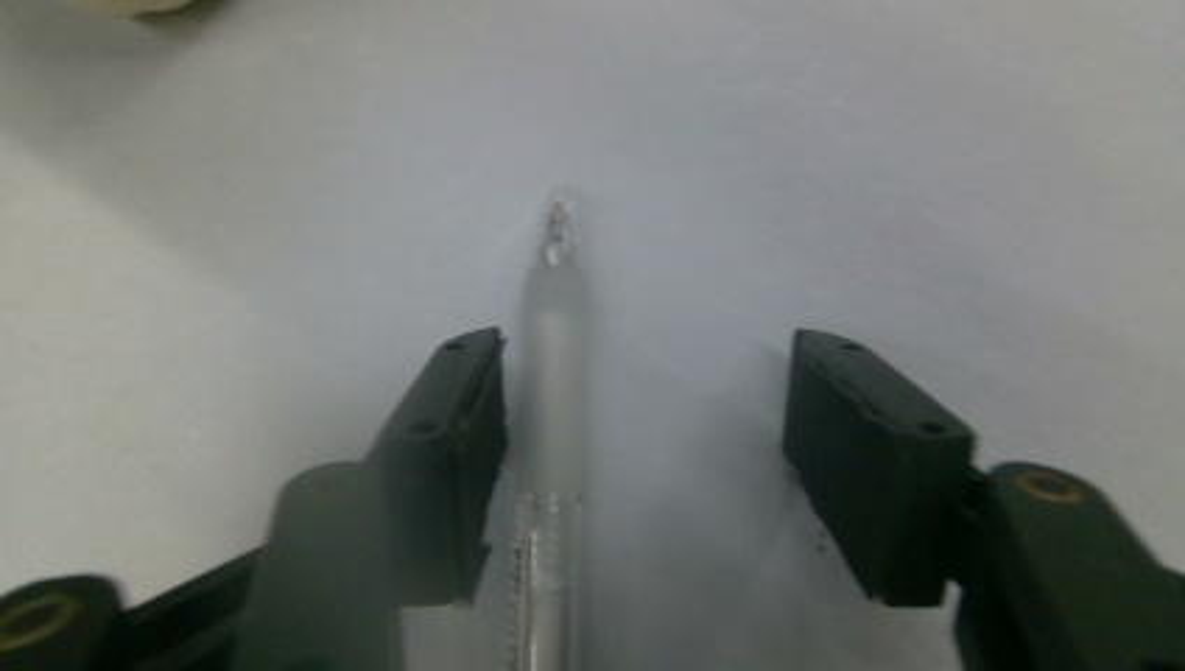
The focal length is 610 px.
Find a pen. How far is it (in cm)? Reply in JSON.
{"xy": [546, 574], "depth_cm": 9.9}
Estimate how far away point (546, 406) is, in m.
0.11
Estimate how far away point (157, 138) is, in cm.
12.3
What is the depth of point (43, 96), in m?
0.13
